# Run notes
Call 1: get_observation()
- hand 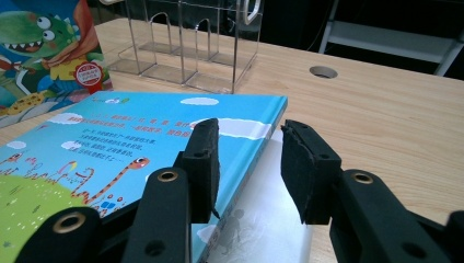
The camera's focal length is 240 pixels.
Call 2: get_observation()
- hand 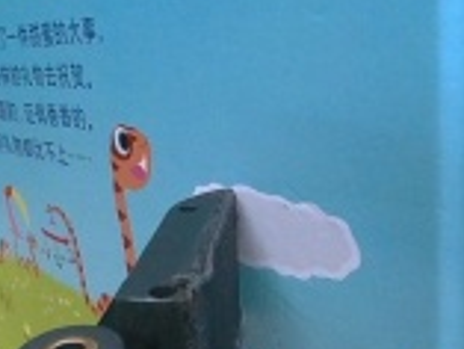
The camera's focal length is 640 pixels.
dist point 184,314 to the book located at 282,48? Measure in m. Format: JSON {"answer_m": 0.038}
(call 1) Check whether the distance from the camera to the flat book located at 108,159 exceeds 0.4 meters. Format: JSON {"answer": false}
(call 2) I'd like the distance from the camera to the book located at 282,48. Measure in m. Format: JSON {"answer_m": 0.087}
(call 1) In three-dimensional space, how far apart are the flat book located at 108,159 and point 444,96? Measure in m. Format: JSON {"answer_m": 0.481}
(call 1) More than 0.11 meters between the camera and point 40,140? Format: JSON {"answer": true}
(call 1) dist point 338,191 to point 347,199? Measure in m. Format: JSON {"answer_m": 0.007}
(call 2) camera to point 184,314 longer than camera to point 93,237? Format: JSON {"answer": false}
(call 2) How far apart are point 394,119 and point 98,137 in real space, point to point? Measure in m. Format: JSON {"answer_m": 0.078}
